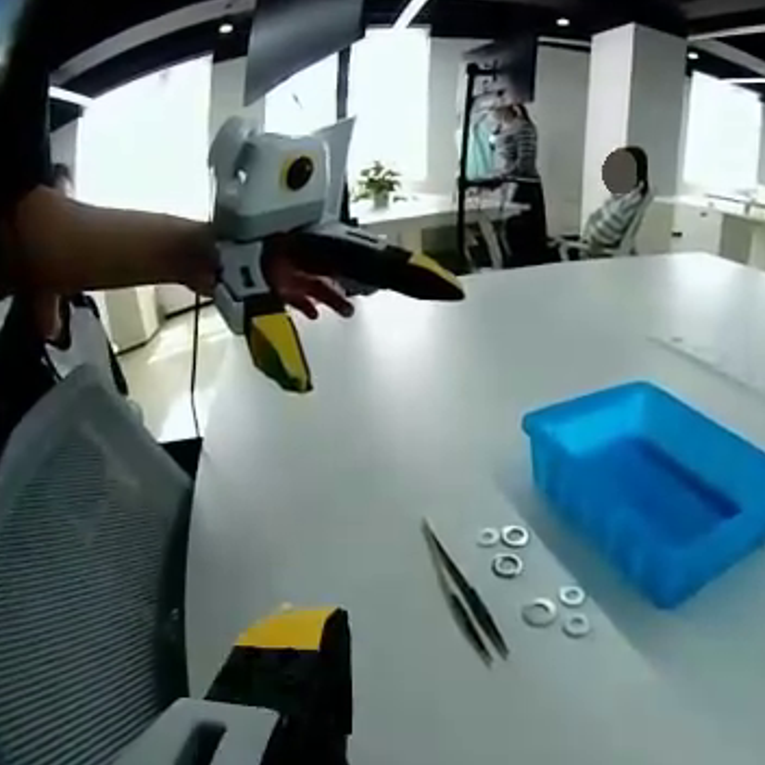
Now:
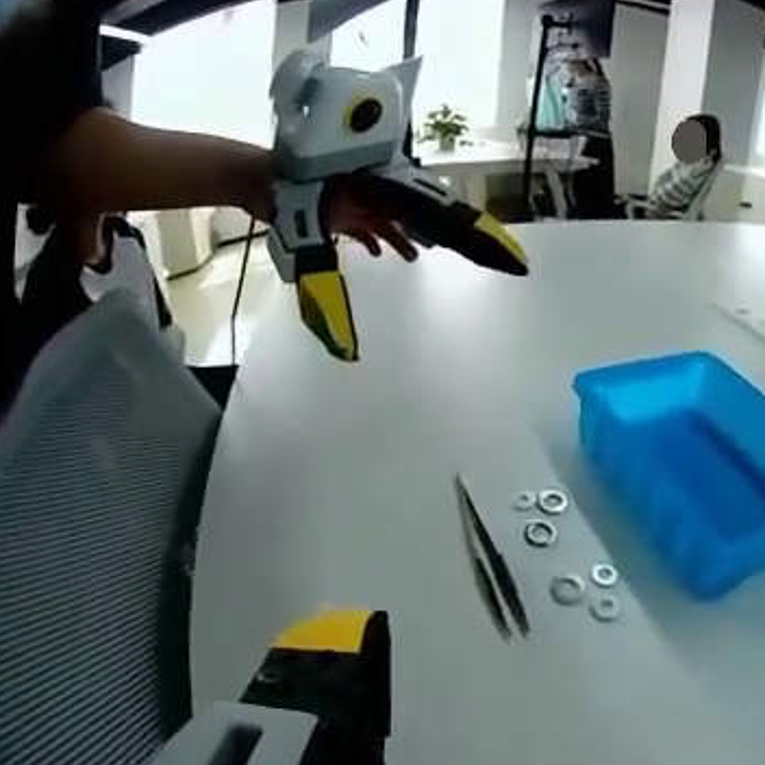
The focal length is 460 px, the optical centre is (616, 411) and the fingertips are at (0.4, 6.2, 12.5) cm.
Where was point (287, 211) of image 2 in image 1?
[232, 268]
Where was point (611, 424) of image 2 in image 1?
[563, 459]
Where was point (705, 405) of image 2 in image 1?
[648, 431]
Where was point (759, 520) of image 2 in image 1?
[708, 528]
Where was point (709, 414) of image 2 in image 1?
[653, 438]
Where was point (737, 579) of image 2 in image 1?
[695, 586]
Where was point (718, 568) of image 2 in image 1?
[675, 578]
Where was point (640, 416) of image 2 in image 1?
[588, 448]
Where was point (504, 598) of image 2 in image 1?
[481, 627]
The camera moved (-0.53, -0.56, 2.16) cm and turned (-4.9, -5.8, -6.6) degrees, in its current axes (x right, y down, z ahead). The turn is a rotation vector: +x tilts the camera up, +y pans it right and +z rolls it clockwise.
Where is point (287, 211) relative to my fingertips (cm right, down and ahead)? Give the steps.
Match in image 1: (232, 268)
Lens distortion: too large to triangulate
Depth ≈ 19.2 cm
Right of the camera ≈ -18.5 cm
Down from the camera ≈ -11.2 cm
From the fingertips = (right, down, depth) − fingertips = (-18.5, -11.2, 19.2) − (0.4, 6.2, 12.5) = (-18.9, -17.4, 6.7) cm
Would closing now pinch that exact spot? no
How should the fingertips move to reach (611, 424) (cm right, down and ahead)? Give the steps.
Match in image 1: (563, 459)
Lens distortion: small
With the camera's turn undone = (563, 459) rotated by (4.9, 5.8, 6.6) degrees = (607, 416)
Parallax in y = 416 − 424 = -8 px, too small to triangulate
Depth ≈ 27.7 cm
Right of the camera = (x − centre x) × depth ÷ focal length = (611 − 616) × 27.7 ÷ 460 = -0.3 cm
Down from the camera = (y − centre y) × depth ÷ focal length = (424 − 411) × 27.7 ÷ 460 = 0.8 cm
From the fingertips = (right, down, depth) − fingertips = (-0.3, 0.8, 27.7) − (0.4, 6.2, 12.5) = (-0.7, -5.4, 15.2) cm
Would closing now pinch that exact spot? no
